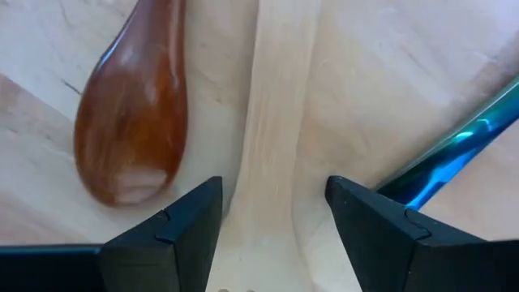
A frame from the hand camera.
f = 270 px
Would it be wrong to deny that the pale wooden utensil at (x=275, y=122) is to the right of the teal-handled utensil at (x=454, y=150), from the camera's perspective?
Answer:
no
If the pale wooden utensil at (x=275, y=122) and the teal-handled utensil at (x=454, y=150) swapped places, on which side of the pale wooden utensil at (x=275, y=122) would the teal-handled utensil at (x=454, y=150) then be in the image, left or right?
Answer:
left
